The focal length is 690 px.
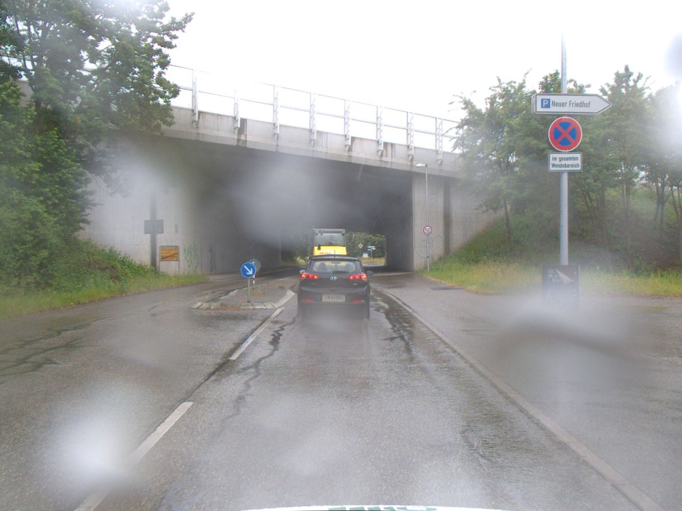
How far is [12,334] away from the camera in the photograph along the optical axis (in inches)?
505

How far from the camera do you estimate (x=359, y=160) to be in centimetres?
4403

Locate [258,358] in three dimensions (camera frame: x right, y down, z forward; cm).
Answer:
(-230, 272, 1912)

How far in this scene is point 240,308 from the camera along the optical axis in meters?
18.7

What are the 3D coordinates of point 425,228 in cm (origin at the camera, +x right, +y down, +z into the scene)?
(510, -157, 4150)

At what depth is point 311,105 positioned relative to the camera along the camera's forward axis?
138 ft

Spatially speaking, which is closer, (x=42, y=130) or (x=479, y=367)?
(x=479, y=367)

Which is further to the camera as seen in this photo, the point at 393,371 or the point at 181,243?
the point at 181,243

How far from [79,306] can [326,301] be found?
875 cm

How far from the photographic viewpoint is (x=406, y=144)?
46171 mm

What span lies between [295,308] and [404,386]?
1149 centimetres

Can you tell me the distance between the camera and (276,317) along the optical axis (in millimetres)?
19289

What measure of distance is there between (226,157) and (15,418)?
36.0 m

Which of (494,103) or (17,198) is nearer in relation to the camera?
(494,103)

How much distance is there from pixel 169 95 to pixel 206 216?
19.5 meters

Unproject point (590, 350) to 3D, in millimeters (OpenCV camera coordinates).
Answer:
(3851, 1400, 10576)

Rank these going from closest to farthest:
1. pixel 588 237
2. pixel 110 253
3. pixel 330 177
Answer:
pixel 110 253, pixel 588 237, pixel 330 177

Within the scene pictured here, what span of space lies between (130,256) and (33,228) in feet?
55.6

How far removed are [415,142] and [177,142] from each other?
52.0ft

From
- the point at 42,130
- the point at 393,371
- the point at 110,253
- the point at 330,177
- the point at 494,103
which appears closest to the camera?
the point at 393,371

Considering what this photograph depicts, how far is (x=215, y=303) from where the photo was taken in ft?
61.2

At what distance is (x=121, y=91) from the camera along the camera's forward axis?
85.1 feet

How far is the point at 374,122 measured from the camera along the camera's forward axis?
147ft
